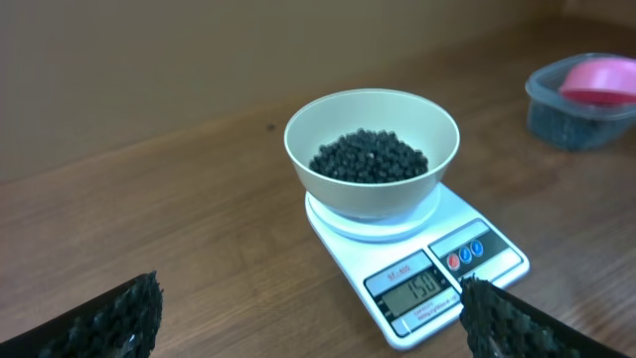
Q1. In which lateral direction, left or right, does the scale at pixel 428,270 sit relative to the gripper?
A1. right

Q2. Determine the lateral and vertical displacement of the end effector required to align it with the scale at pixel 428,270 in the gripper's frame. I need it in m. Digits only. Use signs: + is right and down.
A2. (0.098, 0.127)

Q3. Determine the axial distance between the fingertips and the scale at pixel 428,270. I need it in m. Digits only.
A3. 0.152

